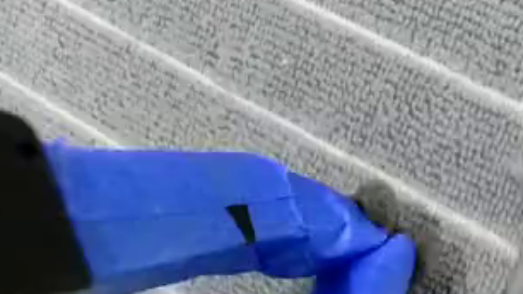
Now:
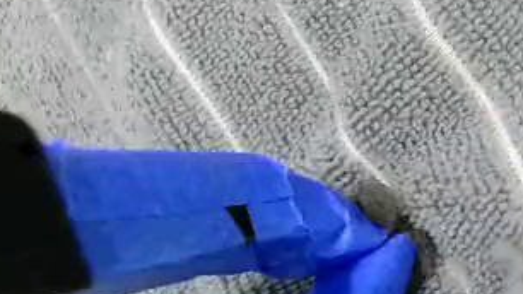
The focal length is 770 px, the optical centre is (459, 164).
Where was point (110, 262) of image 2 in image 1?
on the gripper
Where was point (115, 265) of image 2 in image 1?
on the gripper
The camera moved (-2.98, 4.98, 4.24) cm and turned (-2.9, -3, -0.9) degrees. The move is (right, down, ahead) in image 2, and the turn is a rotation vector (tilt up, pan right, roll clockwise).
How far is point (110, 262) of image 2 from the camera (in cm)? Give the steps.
Same point in image 1: it moves with the camera, so can't triangulate
Depth ~ 7.8 cm
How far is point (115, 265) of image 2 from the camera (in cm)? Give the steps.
Same point in image 1: it moves with the camera, so can't triangulate
Depth ~ 7.8 cm
